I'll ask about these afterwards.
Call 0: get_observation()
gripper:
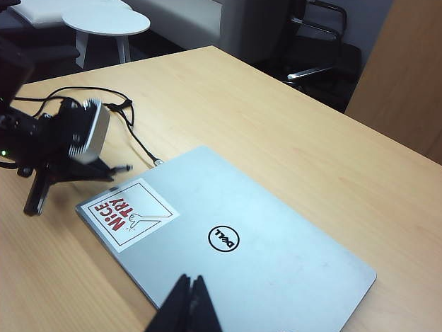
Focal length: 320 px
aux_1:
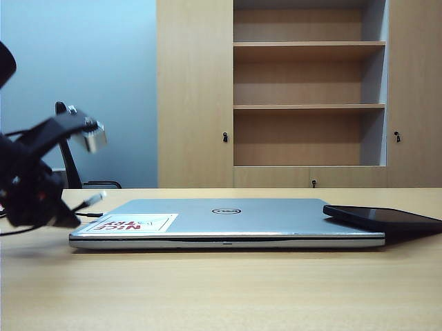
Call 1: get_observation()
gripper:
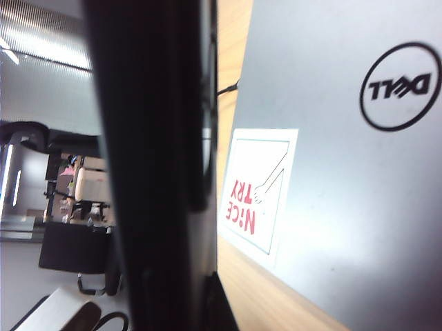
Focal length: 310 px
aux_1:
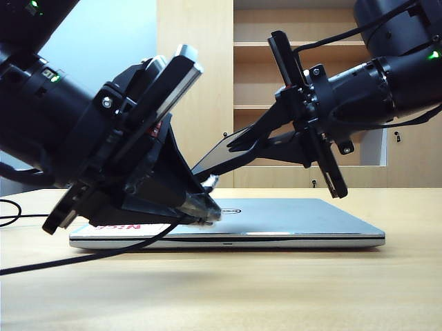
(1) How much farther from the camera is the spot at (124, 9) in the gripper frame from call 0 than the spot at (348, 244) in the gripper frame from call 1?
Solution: 211.1 cm
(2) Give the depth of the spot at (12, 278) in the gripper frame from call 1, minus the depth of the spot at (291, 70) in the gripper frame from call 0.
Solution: 63.7 cm
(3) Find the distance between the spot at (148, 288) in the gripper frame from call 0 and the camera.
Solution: around 34.6 cm
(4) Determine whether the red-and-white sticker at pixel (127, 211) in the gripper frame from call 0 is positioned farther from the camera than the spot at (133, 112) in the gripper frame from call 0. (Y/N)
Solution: N
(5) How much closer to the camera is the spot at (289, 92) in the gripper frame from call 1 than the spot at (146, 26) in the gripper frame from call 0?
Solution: 186.5 cm
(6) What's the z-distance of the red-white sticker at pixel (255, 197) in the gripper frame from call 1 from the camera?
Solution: around 23.5 cm
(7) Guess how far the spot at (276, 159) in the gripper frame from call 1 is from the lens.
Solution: around 21.8 cm
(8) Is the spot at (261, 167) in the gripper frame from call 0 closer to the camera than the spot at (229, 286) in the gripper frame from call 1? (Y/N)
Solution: N
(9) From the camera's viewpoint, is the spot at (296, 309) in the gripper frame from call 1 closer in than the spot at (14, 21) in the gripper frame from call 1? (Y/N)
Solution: Y
